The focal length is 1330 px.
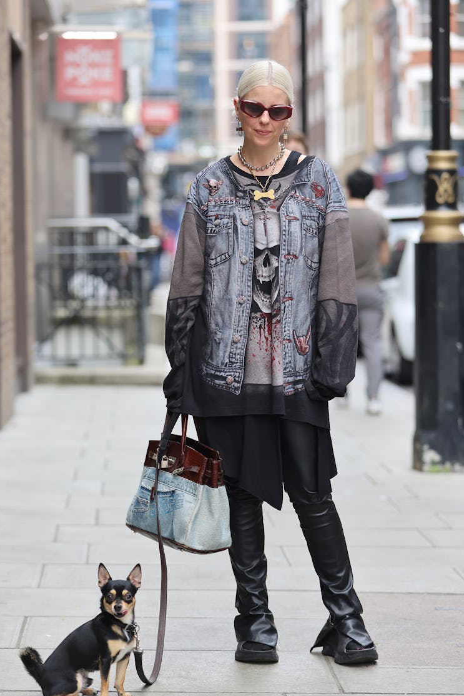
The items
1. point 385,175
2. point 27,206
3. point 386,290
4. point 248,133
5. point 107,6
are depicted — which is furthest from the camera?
point 385,175

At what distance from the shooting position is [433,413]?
8.12m

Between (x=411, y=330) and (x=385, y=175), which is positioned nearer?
(x=411, y=330)

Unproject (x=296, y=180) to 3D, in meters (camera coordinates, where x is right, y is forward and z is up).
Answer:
(0.21, 4.33, 0.54)

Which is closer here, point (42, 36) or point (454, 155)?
point (454, 155)

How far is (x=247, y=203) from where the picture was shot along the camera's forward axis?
4.28 metres

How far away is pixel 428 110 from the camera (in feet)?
166

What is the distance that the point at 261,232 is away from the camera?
14.1 ft

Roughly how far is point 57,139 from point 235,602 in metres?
17.9

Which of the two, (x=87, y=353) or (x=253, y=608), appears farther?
(x=87, y=353)

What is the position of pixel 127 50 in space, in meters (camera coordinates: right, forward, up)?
(-1.64, 20.81, 4.63)

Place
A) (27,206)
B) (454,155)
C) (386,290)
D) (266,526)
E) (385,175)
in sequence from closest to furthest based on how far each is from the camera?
1. (266,526)
2. (454,155)
3. (27,206)
4. (386,290)
5. (385,175)

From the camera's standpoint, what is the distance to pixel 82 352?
592 inches

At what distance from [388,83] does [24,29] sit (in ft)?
140

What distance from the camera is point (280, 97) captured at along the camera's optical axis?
4253 mm

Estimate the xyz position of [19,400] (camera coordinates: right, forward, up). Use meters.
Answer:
(-1.90, 11.86, -0.46)

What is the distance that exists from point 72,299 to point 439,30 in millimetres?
8100

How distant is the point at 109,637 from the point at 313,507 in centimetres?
90

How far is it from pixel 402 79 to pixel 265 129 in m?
48.0

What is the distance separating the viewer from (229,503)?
441cm

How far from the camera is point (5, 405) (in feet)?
33.6

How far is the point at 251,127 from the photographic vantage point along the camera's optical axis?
4.27 meters

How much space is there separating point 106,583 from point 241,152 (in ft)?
4.83
